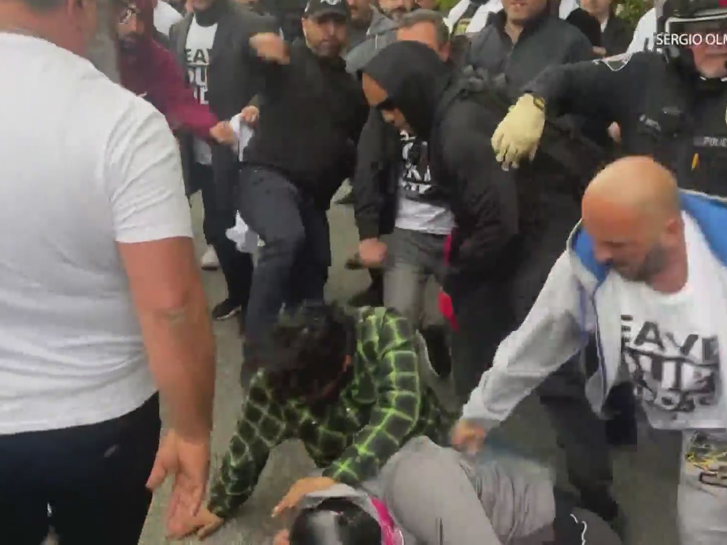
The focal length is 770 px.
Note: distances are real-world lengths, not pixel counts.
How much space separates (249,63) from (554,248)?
95 cm

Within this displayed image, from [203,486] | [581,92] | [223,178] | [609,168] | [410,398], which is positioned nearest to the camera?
[203,486]

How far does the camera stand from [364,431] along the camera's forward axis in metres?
1.16

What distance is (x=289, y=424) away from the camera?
4.29 feet

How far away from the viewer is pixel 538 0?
1.82 meters

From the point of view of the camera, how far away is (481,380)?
1.23 metres

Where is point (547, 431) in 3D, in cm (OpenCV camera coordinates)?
(35, 31, 150)

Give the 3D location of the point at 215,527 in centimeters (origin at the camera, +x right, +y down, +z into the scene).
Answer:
(-29, 49, 148)

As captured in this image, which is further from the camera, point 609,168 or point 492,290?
point 492,290

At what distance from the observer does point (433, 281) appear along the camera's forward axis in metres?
1.89

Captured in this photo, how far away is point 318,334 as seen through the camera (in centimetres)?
116

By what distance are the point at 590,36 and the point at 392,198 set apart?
61 centimetres

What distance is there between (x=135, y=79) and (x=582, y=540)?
95cm

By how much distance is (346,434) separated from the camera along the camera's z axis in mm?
1274

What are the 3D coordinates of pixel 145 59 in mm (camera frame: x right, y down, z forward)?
(-367, -359, 1282)

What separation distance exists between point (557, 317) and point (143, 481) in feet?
2.03

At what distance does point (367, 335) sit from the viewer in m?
1.22

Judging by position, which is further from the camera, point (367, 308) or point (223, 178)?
point (223, 178)

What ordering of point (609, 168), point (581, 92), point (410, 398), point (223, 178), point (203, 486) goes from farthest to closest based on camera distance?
1. point (223, 178)
2. point (581, 92)
3. point (410, 398)
4. point (609, 168)
5. point (203, 486)

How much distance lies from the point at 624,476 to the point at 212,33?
66.9 inches

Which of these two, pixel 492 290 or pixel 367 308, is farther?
pixel 492 290

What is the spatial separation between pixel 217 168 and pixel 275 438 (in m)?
1.07

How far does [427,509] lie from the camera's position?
1022mm
